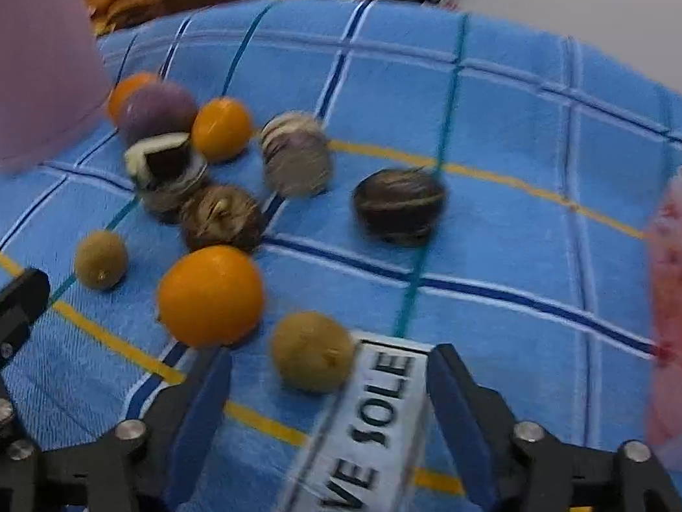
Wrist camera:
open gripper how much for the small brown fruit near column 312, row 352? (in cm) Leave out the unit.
2.8
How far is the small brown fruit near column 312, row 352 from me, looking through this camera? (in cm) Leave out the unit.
12.4
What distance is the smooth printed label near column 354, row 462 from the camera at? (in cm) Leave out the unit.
11.4
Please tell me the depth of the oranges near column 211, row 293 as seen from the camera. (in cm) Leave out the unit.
13.3
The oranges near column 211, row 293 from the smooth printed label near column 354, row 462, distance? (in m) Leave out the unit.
0.074
